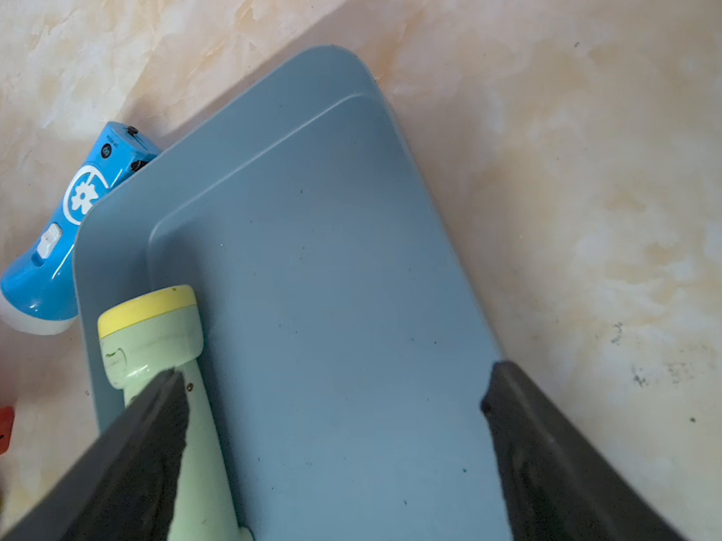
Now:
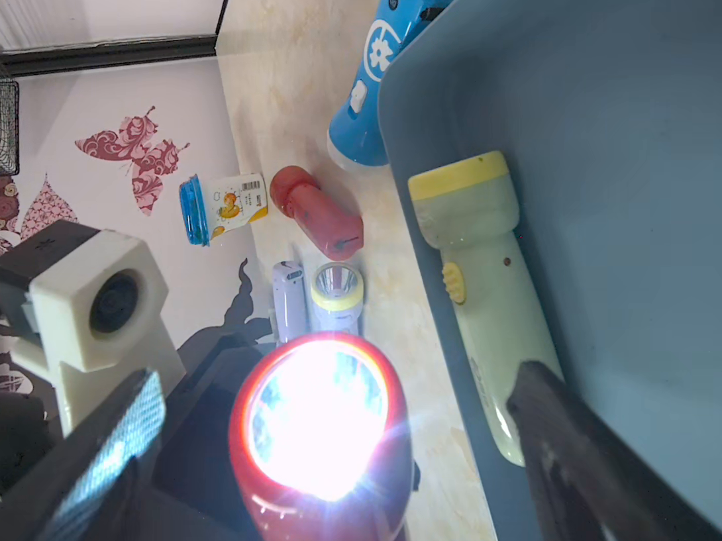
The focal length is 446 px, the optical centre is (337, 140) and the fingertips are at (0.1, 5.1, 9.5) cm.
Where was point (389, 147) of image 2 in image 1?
[80, 291]
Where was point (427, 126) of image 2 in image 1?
[122, 267]
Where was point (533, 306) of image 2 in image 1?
[211, 431]
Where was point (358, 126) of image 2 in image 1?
[44, 273]
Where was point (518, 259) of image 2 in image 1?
[199, 385]
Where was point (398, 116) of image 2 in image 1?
[94, 258]
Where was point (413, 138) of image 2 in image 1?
[107, 278]
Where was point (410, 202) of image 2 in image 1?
[97, 344]
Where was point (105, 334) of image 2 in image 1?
out of view
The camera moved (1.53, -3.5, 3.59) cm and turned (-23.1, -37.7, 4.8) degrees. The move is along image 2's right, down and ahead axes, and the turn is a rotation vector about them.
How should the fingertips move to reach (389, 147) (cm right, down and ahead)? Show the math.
In image 1: (80, 291)
Lens distortion: small, but non-square pixels can throw off triangulation
Depth by eye: about 24.0 cm
Right of the camera = (x - centre x) * depth / focal length = (389 - 337) * 24.0 / 446 = 2.8 cm
Down from the camera = (y - centre y) * depth / focal length = (147 - 140) * 24.0 / 446 = 0.4 cm
From the fingertips = (right, down, depth) - fingertips = (2.8, 0.4, 24.0) - (0.1, 5.1, 9.5) = (2.7, -4.7, 14.5) cm
If I closed now, would that point be between the fingertips? no
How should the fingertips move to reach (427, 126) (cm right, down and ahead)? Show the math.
In image 1: (122, 267)
Lens distortion: small, but non-square pixels can throw off triangulation
Depth by eye: about 24.6 cm
Right of the camera = (x - centre x) * depth / focal length = (427 - 337) * 24.6 / 446 = 5.0 cm
Down from the camera = (y - centre y) * depth / focal length = (126 - 140) * 24.6 / 446 = -0.8 cm
From the fingertips = (right, down, depth) - fingertips = (5.0, -0.8, 24.6) - (0.1, 5.1, 9.5) = (4.9, -5.9, 15.1) cm
If I closed now, would that point be between the fingertips? no
